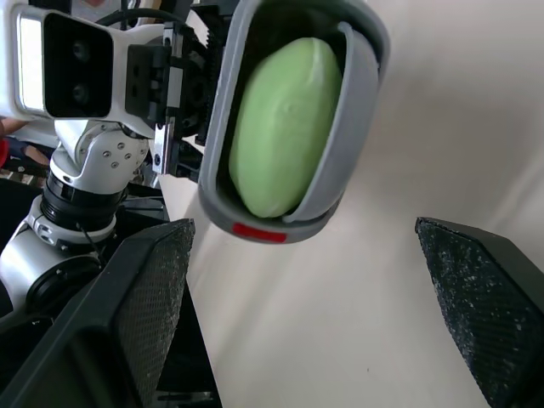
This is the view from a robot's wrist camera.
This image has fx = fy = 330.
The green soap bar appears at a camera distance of 74 millimeters.
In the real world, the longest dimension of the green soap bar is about 45 millimeters.
